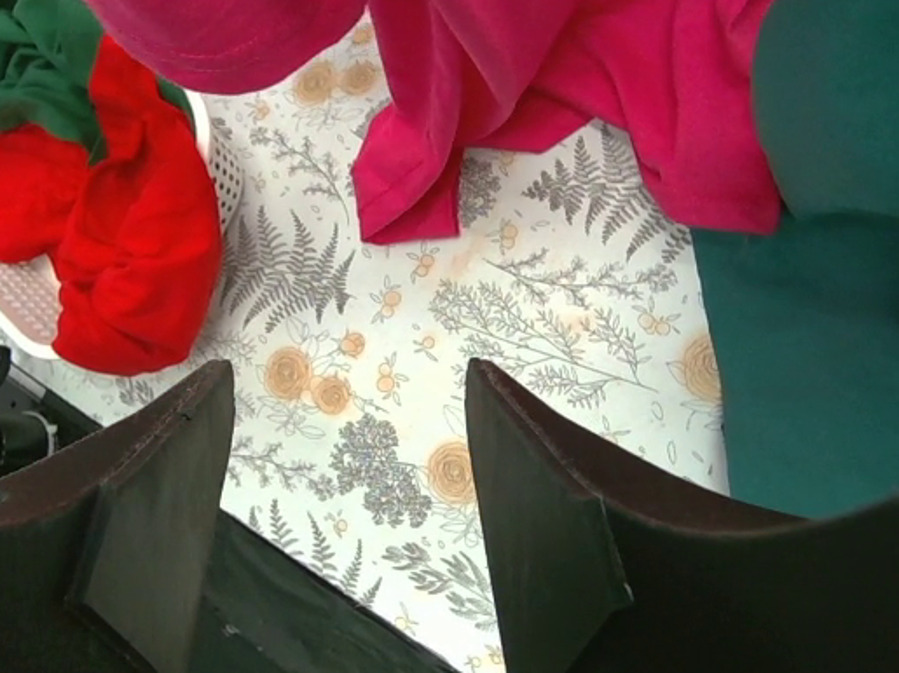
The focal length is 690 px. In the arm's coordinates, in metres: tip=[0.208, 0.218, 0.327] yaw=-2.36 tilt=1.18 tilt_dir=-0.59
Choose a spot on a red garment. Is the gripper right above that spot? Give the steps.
Red garment: at (128, 227)
Going straight down, the gripper lands at: (575, 440)
Error right in the image ≈ -0.272 m
Error up in the image ≈ 0.143 m
Image right, in the arm's axes = (cos(yaw), sin(yaw)) = (cos(-2.36), sin(-2.36)) = (-0.710, -0.704)
Image up, in the arm's axes = (-sin(yaw), cos(yaw)) = (0.704, -0.710)
Move = error right · image right + error up · image up = -0.272 · (-0.710, -0.704) + 0.143 · (0.704, -0.710) = (0.294, 0.090) m
Goal = tip + move = (0.208, 0.218) + (0.294, 0.090) = (0.502, 0.308) m
Distance to move = √(0.294² + 0.090²) = 0.307 m
Lined up (within 0.02 m)? 0.307 ≥ 0.02, so no
